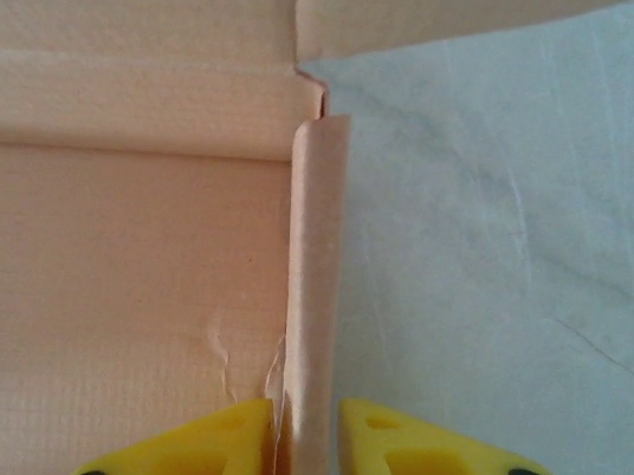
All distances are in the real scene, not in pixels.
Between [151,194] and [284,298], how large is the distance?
0.04 m

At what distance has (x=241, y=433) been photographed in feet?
0.25

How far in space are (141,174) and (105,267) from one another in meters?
0.02

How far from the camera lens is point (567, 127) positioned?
0.339ft

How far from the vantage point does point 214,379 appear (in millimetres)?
100

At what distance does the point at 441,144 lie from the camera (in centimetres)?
10.2

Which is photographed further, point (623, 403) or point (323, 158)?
point (623, 403)

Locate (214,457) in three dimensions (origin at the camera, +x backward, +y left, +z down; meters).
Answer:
(-0.070, 0.016, 0.034)

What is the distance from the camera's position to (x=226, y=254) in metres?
0.10

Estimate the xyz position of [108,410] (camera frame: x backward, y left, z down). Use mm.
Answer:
(-99, 46, 38)

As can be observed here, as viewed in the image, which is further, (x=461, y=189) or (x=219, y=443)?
(x=461, y=189)

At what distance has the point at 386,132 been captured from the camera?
0.10 m

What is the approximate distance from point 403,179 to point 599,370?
0.199 ft

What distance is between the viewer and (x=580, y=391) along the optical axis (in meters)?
0.10

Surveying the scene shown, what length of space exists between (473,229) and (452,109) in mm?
27

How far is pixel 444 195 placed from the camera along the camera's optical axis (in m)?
0.10

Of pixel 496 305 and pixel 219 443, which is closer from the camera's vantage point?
pixel 219 443

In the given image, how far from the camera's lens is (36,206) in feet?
0.32

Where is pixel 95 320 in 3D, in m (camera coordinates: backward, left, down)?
(-0.099, 0.048, 0.018)

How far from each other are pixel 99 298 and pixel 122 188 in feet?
0.08

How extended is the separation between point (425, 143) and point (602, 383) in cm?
6.6
